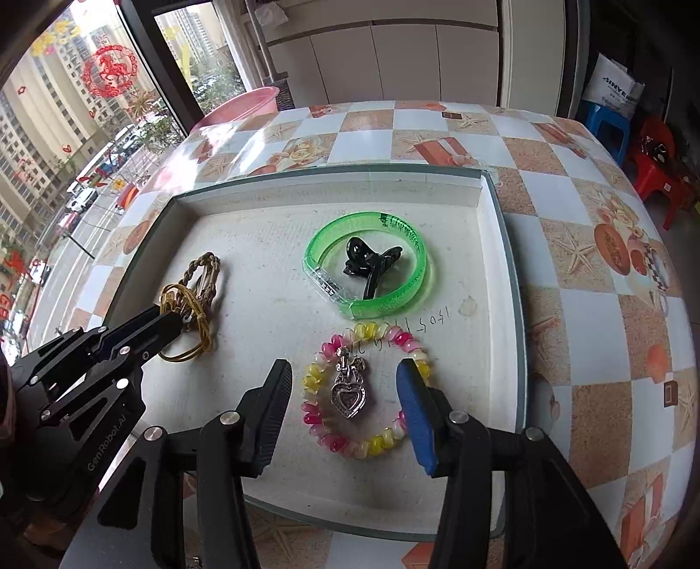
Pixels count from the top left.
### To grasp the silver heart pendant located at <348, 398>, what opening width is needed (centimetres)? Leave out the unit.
1.8

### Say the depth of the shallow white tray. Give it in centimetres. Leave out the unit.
21.6

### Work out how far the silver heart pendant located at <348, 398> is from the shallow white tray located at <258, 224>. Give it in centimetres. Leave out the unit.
16.1

